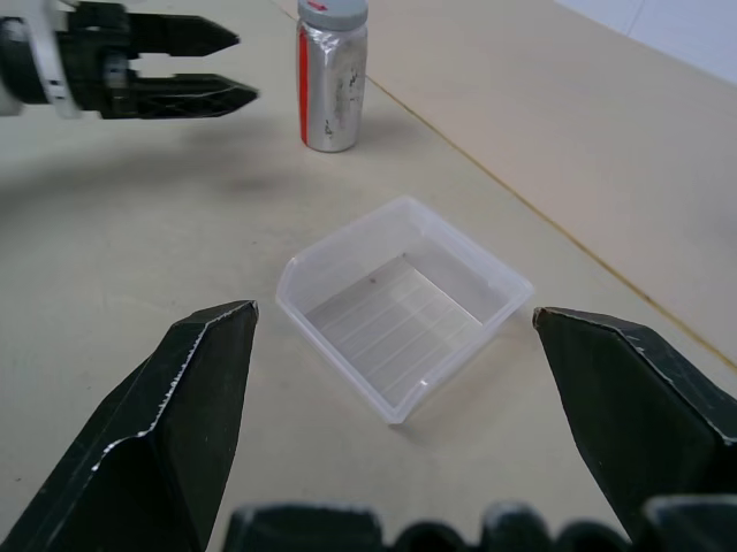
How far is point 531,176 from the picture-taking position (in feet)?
1.192

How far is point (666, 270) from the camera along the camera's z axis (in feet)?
0.991

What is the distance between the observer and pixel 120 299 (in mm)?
263

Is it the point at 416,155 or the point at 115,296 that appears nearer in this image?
the point at 115,296

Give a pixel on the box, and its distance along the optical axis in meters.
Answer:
(403, 304), 0.278 meters

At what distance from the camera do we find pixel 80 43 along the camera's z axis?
251 mm

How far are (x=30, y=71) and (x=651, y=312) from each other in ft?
1.284

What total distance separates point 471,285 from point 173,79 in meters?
0.222

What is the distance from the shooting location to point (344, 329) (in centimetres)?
26.1

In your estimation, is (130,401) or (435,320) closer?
(130,401)

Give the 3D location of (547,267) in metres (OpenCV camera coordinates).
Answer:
(0.123, -0.006, 0.297)

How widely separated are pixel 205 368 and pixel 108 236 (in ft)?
0.871

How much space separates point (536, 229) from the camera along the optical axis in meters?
0.323

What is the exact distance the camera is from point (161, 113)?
0.283 m

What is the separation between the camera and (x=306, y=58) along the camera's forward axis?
314mm

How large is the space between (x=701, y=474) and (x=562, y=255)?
266 millimetres

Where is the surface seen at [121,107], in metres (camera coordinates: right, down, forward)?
(-0.144, -0.102, 0.271)

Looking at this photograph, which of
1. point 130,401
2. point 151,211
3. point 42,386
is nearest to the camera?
point 130,401
